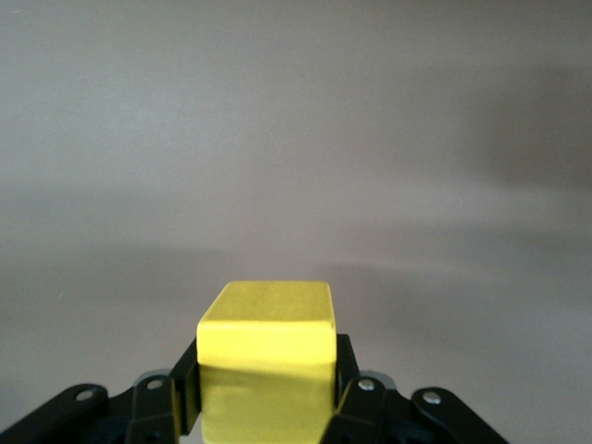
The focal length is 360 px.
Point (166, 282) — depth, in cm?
33.9 centimetres
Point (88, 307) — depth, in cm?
34.7 centimetres
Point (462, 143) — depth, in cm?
30.5 centimetres
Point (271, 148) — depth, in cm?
31.4 centimetres
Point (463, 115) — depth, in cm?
30.2 centimetres
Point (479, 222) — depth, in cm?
31.5 centimetres
